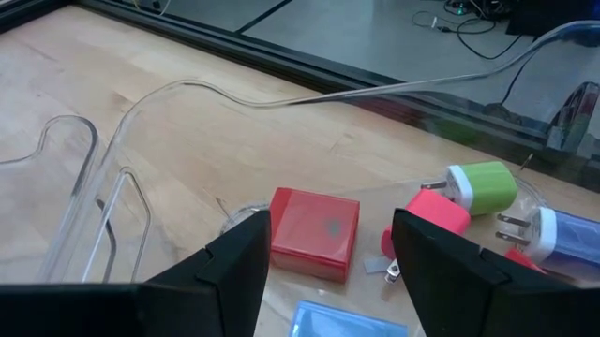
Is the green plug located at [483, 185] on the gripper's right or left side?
The green plug located at [483, 185]? right.
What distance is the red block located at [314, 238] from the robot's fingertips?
Something like 7.1 centimetres.
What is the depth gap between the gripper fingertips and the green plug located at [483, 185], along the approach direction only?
6.7 centimetres forward.
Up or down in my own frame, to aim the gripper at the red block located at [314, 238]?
The gripper should go down.
